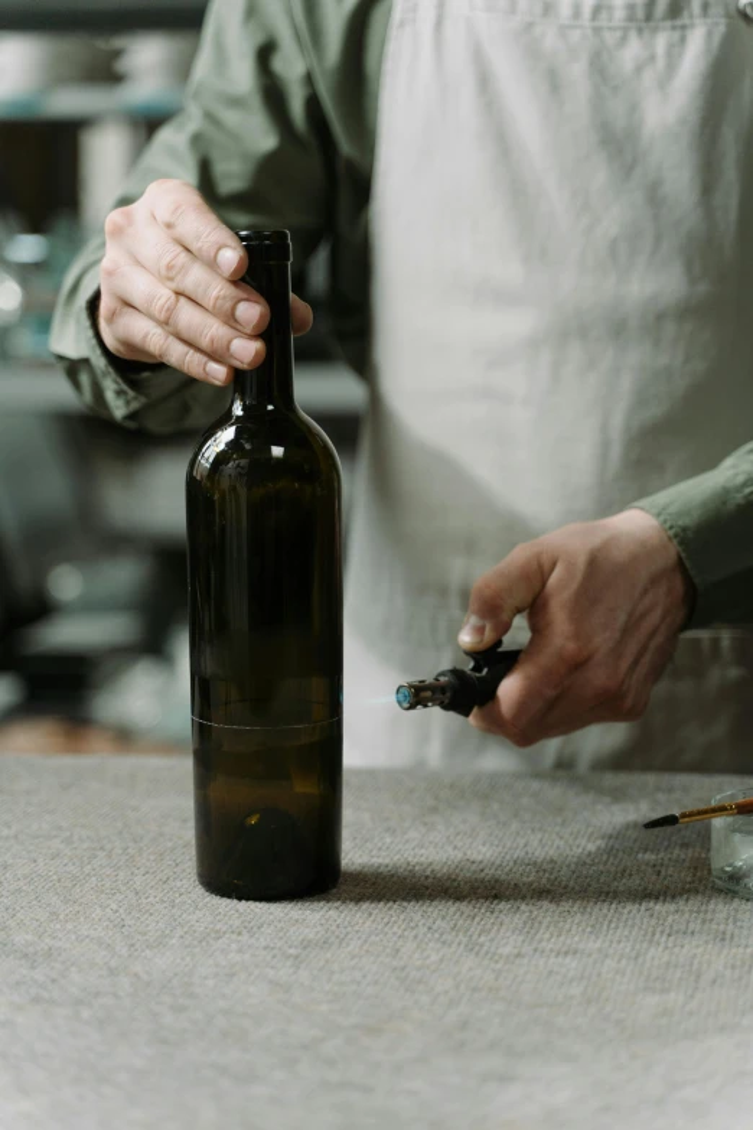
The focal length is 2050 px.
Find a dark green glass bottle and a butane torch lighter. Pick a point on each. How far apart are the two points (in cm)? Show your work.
Dark green glass bottle: at (267, 624), depth ≈ 93.6 cm
Butane torch lighter: at (460, 683), depth ≈ 103.7 cm
Offset across the image ≈ 9.8 cm
Depth offset = 103.7 - 93.6 = 10.1 cm
Total distance = sqrt(offset across the image^2 + depth offset^2) = sqrt(9.8^2 + 10.1^2) = 14.1 cm
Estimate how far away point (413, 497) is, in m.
1.334
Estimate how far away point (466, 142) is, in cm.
129.0
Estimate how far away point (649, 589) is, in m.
1.129
